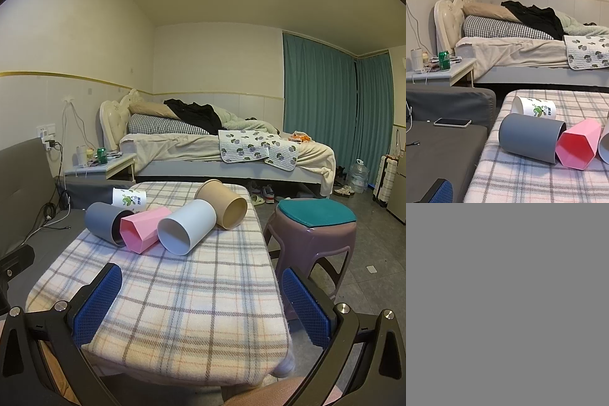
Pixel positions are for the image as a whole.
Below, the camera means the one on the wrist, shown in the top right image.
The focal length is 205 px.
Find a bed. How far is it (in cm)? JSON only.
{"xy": [556, 52], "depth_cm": 150.2}
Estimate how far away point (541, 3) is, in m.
2.555
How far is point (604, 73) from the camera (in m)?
1.514
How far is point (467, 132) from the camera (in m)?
0.812
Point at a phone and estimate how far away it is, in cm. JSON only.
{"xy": [452, 122], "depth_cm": 85.9}
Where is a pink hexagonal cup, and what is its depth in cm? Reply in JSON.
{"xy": [579, 144], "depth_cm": 30.4}
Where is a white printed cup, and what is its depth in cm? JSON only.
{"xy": [534, 107], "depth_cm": 40.9}
